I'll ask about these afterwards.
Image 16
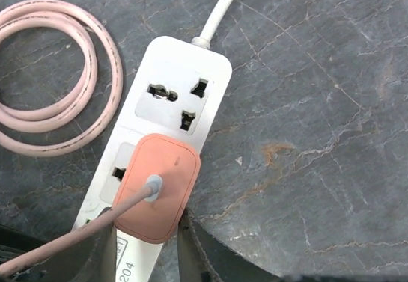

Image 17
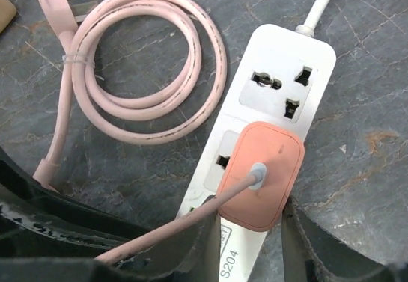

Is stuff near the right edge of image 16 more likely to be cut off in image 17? Yes.
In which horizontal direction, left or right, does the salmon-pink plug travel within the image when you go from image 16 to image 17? Right.
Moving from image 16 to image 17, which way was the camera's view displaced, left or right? Left.
